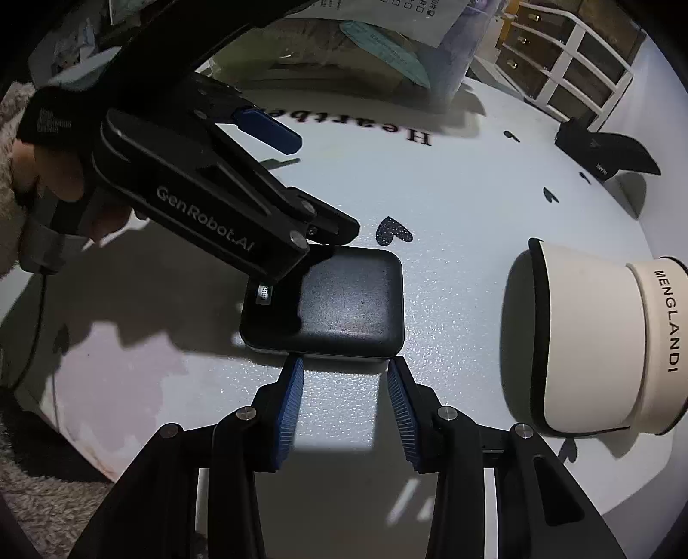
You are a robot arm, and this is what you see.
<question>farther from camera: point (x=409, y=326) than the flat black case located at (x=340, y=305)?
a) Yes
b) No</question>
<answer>a)</answer>
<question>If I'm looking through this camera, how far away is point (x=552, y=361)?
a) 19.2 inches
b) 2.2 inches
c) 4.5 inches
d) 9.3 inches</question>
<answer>c)</answer>
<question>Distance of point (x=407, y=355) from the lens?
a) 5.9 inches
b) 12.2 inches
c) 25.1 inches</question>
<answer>a)</answer>
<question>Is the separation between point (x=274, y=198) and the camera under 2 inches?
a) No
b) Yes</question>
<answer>a)</answer>
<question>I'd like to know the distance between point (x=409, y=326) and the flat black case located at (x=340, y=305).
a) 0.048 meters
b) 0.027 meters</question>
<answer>a)</answer>
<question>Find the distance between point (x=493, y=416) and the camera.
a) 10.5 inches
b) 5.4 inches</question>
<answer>b)</answer>
